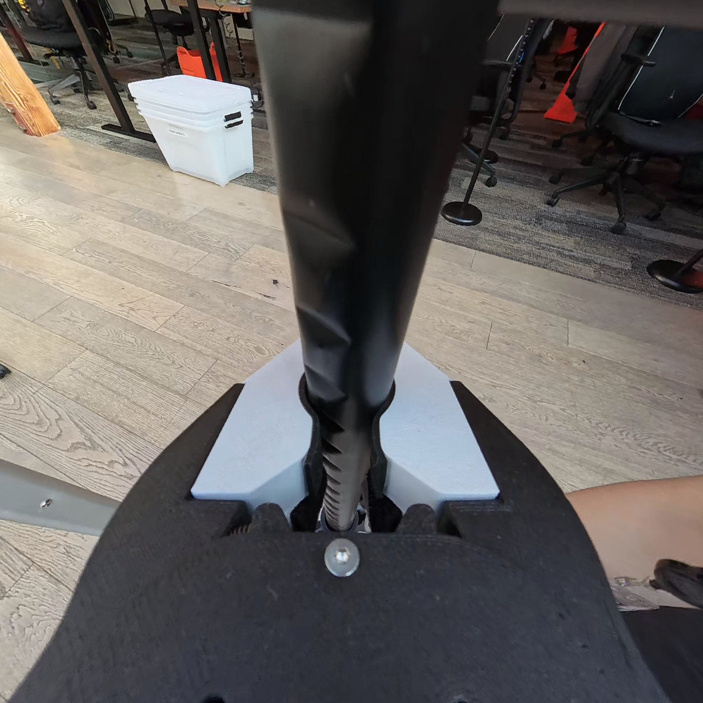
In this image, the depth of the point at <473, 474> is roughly 6.7 centimeters.
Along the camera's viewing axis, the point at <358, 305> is 5.6 centimeters out.
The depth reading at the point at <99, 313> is 118.9 centimeters.
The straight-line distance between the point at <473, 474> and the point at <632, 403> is 138.0 centimeters.
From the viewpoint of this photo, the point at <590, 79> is 203.6 centimeters away.
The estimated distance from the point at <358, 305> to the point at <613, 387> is 140.8 centimeters.
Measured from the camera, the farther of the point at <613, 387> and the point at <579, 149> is the point at <579, 149>.
